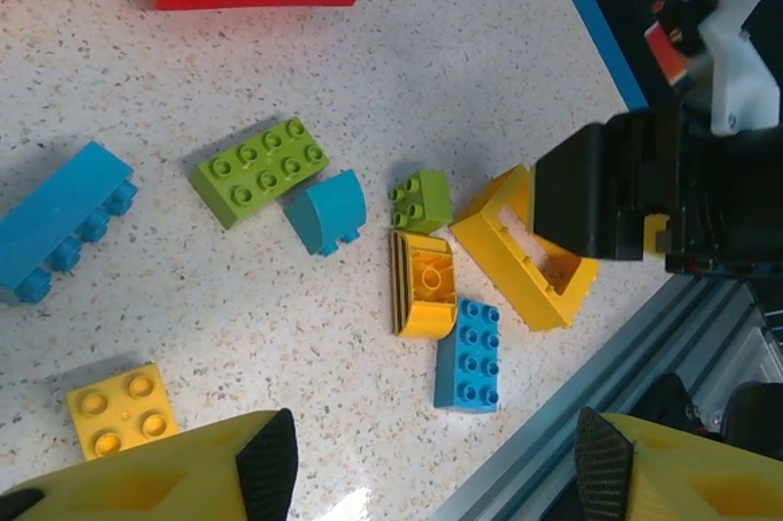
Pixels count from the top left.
the small green brick near (x=249, y=175) lateral side vs the fingertips:
left
fingers to the small green brick near (x=249, y=175) forward along the gripper's pointing direction:
18 centimeters
the small blue plastic brick near (x=67, y=211) depth value:
20 centimeters
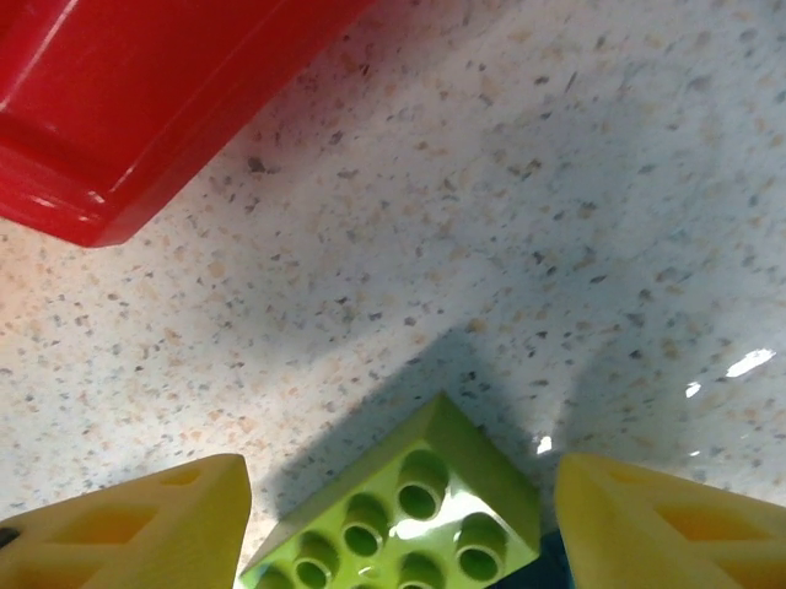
the lime-green studded plastic brick depth value:
9 centimeters
